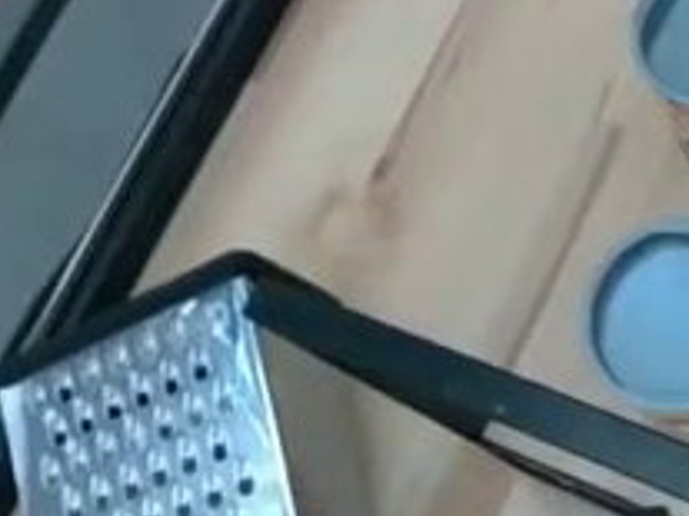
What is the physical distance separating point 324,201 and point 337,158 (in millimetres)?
22

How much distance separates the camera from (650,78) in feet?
1.09

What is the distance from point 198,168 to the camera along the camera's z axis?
0.56 metres

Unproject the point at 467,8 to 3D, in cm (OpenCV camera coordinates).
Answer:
(5.9, -11.6, 51.8)

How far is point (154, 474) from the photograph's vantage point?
419 mm

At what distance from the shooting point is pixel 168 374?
0.43 metres

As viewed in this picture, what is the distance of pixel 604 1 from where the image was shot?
18.92 inches

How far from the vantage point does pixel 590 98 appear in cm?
46.4

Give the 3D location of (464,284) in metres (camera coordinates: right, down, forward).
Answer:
(0.052, 0.011, 0.460)

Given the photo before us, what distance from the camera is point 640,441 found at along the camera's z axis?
0.21m

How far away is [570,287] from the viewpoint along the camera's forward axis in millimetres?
386

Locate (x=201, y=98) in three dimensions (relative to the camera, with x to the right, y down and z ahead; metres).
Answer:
(-0.064, -0.076, 0.563)

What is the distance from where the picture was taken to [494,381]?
23.1cm

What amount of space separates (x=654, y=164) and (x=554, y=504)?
13.3 cm
